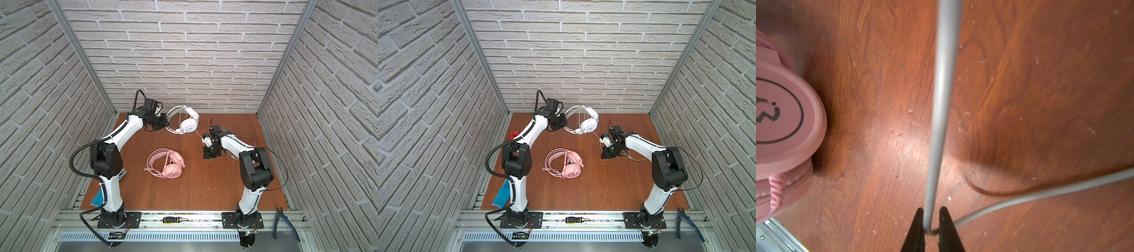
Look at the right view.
Q1. how far sideways is the pink headphones at (765, 116) from the tool tip
A1. Left by 0.133 m

Q2. how far ahead along the gripper direction is the pink headphones at (765, 116)
A2. 0.054 m

